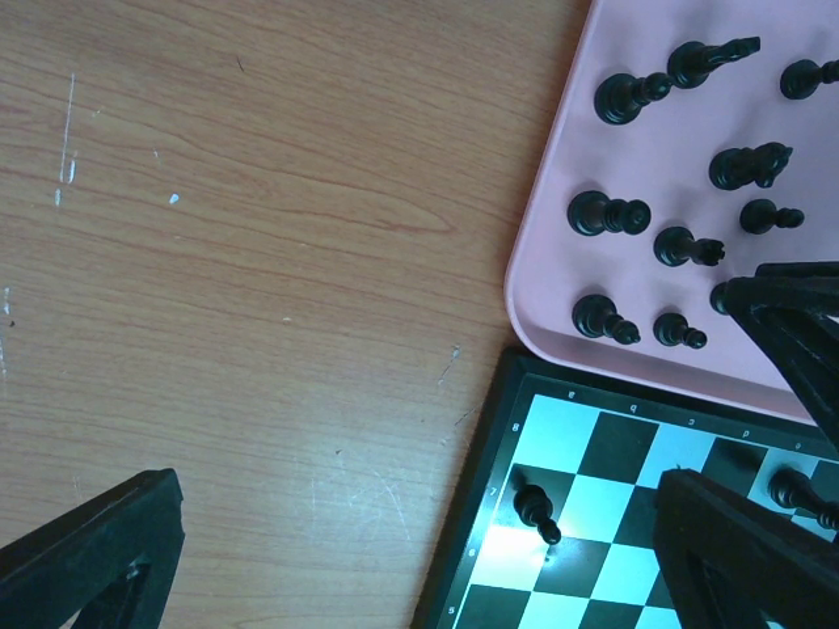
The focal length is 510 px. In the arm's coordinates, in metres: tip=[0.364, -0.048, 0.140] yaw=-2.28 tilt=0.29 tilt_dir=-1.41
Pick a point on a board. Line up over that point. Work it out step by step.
Board: pixel (590, 438)
Where the gripper would land: (362, 335)
Offset right in the picture ≈ 0.099 m
Offset up in the picture ≈ -0.048 m
Picture right, in the arm's axes = (cos(yaw), sin(yaw)) = (cos(-2.28), sin(-2.28)) = (-0.651, -0.759)
Picture up, in the arm's axes = (-sin(yaw), cos(yaw)) = (0.759, -0.651)
Move = offset right · picture right + offset up · picture up = 0.099 · (-0.651, -0.759) + (-0.048) · (0.759, -0.651) = (-0.101, -0.044) m
New position = tip + move = (0.364, -0.048) + (-0.101, -0.044) = (0.263, -0.092) m
Distance to move = √((-0.101)² + (-0.044)²) = 0.110 m
Lined up to begin with (within 0.02 m)? 0.110 ≥ 0.02, so no
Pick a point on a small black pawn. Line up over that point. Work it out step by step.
Small black pawn: pixel (595, 215)
Where the gripper would land: (362, 335)
Offset right in the picture ≈ 0.094 m
Offset up in the picture ≈ 0.050 m
Picture right, in the arm's axes = (cos(yaw), sin(yaw)) = (cos(-2.28), sin(-2.28)) = (-0.651, -0.759)
Picture up, in the arm's axes = (-sin(yaw), cos(yaw)) = (0.759, -0.651)
Move = offset right · picture right + offset up · picture up = 0.094 · (-0.651, -0.759) + 0.050 · (0.759, -0.651) = (-0.023, -0.104) m
New position = tip + move = (0.364, -0.048) + (-0.023, -0.104) = (0.341, -0.152) m
Distance to move = √((-0.023)² + (-0.104)²) = 0.107 m
Lined up to begin with (within 0.02 m)? 0.107 ≥ 0.02, so no
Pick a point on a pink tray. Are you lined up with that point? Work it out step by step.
Pink tray: pixel (653, 157)
Where the gripper would land: (362, 335)
Offset right in the picture ≈ 0.125 m
Offset up in the picture ≈ 0.074 m
Picture right, in the arm's axes = (cos(yaw), sin(yaw)) = (cos(-2.28), sin(-2.28)) = (-0.651, -0.759)
Picture up, in the arm's axes = (-sin(yaw), cos(yaw)) = (0.759, -0.651)
Move = offset right · picture right + offset up · picture up = 0.125 · (-0.651, -0.759) + 0.074 · (0.759, -0.651) = (-0.025, -0.143) m
New position = tip + move = (0.364, -0.048) + (-0.025, -0.143) = (0.339, -0.191) m
Distance to move = √((-0.025)² + (-0.143)²) = 0.145 m
Lined up (within 0.02 m)? 0.145 ≥ 0.02, so no
